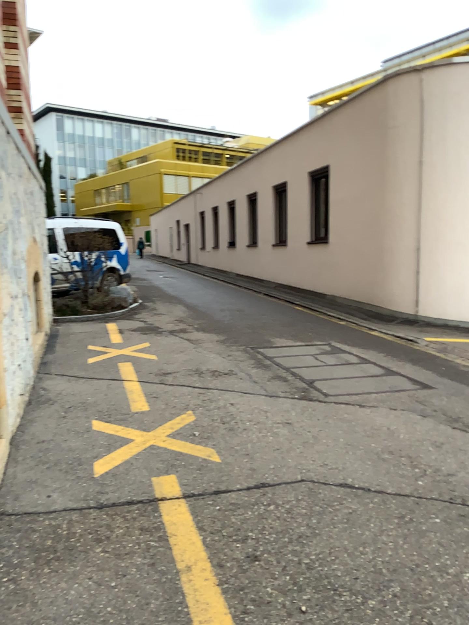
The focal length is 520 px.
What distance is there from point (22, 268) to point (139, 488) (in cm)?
222

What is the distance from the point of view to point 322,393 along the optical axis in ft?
16.0

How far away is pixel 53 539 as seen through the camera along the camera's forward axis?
8.05 ft

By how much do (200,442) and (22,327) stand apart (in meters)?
1.71

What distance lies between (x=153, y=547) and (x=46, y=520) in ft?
1.99

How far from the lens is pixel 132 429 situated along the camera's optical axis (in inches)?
150

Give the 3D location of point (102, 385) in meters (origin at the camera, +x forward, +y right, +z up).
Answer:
(4.88, -1.24, -0.76)

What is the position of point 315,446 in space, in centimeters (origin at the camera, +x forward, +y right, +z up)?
(362, 57, -99)

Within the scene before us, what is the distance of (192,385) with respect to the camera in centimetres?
495

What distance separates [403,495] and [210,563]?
4.08ft

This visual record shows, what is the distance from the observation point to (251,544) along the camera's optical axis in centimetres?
245

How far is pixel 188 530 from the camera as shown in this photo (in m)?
2.56

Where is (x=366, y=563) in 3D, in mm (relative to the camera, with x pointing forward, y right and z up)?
(2314, 597, -1160)

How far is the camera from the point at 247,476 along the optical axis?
3.16 m

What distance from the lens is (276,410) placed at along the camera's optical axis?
436 centimetres

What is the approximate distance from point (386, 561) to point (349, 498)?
22.4 inches

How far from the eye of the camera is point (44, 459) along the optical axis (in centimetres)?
329
